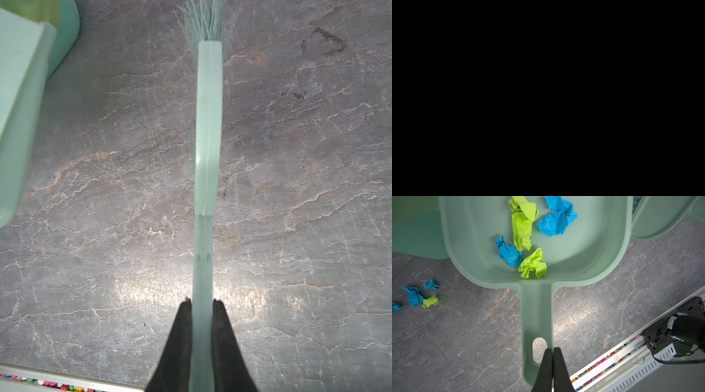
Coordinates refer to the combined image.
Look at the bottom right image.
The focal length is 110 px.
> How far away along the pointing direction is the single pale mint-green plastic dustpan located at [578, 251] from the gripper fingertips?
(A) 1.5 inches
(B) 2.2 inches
B
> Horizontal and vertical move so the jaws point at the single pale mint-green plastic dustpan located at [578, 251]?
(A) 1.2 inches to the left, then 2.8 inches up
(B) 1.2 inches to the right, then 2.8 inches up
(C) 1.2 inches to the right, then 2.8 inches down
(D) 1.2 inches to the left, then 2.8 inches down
B
